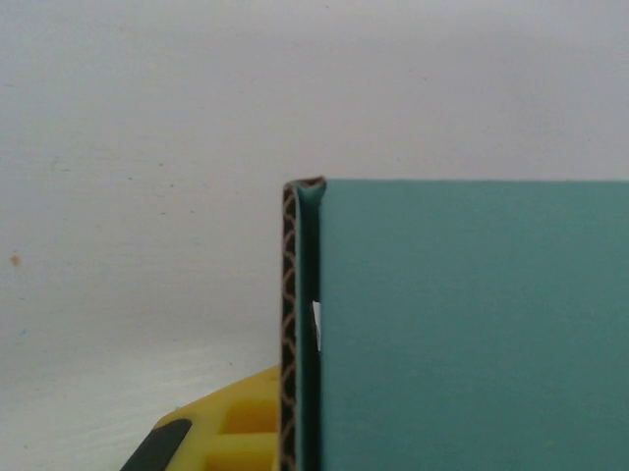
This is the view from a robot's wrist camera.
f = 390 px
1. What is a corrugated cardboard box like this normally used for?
Packing and storing things
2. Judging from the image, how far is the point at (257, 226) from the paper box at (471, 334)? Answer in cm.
About 12 centimeters
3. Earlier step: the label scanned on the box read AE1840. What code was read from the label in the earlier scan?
AE1840
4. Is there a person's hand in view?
No, no hand is visible.
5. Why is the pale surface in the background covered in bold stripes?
The pale surface isn't striped; it's mostly plain with a few small specks and marks.
